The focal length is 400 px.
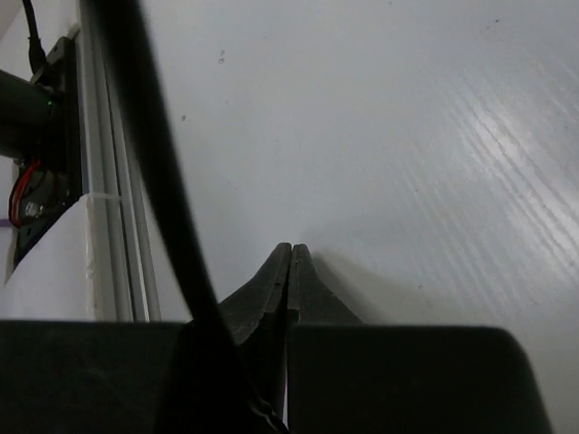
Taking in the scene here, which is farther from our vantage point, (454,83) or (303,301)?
(454,83)

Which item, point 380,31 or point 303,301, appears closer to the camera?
point 303,301

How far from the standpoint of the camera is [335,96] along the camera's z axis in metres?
0.164

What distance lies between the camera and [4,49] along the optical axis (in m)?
0.525

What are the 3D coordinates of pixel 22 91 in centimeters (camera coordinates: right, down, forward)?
(-20.2, -9.5, 30.8)

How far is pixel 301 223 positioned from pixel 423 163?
0.052 metres

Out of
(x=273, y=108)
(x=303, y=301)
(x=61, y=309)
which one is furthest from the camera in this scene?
(x=61, y=309)

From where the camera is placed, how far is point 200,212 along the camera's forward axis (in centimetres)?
20.1

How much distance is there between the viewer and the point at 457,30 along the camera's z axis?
13.7 centimetres

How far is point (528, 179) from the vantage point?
0.111m

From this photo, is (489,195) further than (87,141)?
No

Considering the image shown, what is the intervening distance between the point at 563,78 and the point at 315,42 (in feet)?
0.340

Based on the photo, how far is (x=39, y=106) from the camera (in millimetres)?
316

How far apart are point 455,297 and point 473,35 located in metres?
0.088

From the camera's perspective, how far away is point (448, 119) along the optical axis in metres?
0.131

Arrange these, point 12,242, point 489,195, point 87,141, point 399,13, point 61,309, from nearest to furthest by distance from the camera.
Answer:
point 489,195
point 399,13
point 61,309
point 87,141
point 12,242

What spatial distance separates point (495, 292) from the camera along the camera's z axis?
11.0 cm

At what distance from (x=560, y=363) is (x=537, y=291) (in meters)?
0.018

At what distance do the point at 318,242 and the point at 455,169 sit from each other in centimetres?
5.5

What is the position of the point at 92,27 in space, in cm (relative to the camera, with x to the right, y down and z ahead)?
(-18.4, -17.8, 37.6)

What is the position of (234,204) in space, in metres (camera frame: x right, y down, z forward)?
(-0.025, -0.006, 0.187)

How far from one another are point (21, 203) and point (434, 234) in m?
0.331

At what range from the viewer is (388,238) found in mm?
134
